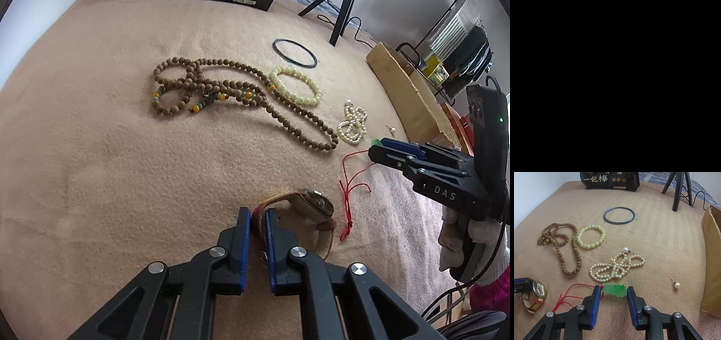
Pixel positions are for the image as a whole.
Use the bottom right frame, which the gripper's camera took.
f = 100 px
Query: How far apart, point to point, are the point at x=636, y=183 and the green jade pendant at x=615, y=290? Answer in a sentence.
Result: The 3D distance between the point at x=636, y=183 and the green jade pendant at x=615, y=290 comes to 369 millimeters.
Query: Can you tell if the point at x=636, y=183 is more than 100 millimeters away from the camera? Answer yes or no.
Result: Yes
Query: Which of the two, the point at x=621, y=246 or the point at x=631, y=271, is further from the camera? Answer in a sentence.
Result: Checking the point at x=621, y=246 against the point at x=631, y=271, the farther from the camera turns out to be the point at x=621, y=246.
Query: What's the camera's distance to the point at x=634, y=323? Answer in a sentence.
Result: The picture puts the point at x=634, y=323 at a depth of 69 millimeters.
